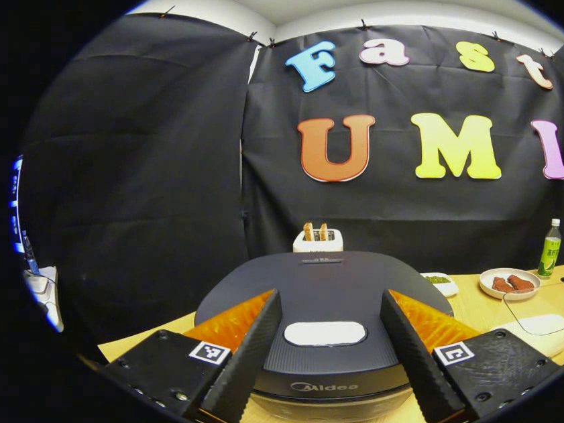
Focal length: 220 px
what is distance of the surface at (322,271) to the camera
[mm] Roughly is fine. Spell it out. Two hundred twelve millimetres
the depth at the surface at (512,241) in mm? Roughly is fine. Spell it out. Four hundred twenty-eight millimetres
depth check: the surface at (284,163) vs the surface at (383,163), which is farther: The surface at (284,163)
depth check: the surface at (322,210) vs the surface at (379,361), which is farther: The surface at (322,210)
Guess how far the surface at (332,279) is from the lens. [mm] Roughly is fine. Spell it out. One hundred ninety-four millimetres
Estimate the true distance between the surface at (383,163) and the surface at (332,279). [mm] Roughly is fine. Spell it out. Six hundred fifty-three millimetres
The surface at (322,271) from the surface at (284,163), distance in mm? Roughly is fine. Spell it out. Seven hundred twenty-nine millimetres
